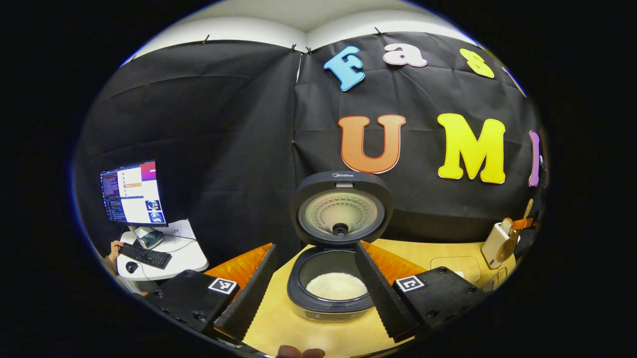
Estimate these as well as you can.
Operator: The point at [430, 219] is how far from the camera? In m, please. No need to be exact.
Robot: Roughly 0.51 m.
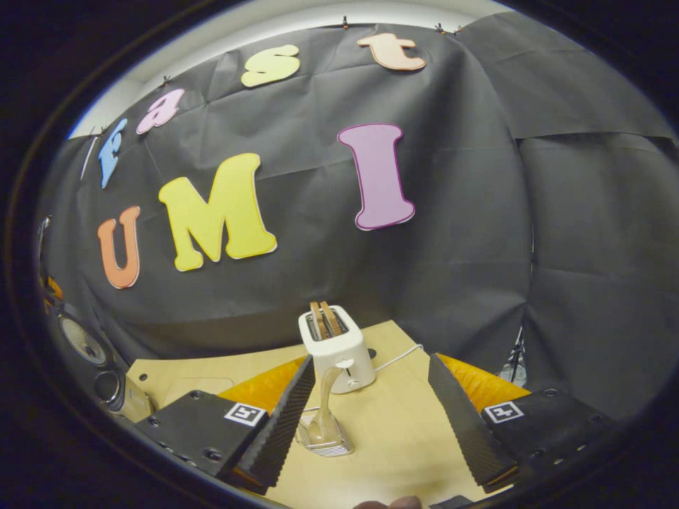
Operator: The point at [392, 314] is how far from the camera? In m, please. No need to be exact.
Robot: Roughly 0.70 m.
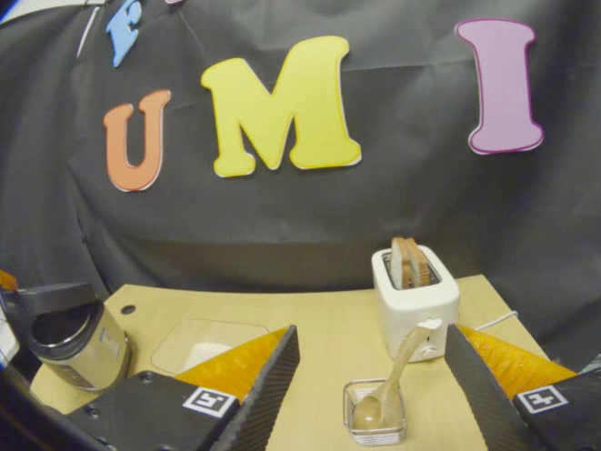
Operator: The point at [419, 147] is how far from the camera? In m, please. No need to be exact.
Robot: Roughly 0.51 m.
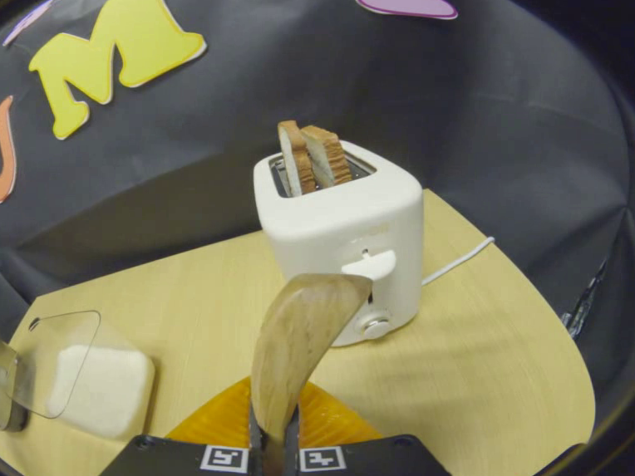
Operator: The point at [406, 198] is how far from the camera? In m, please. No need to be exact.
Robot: Roughly 0.17 m.
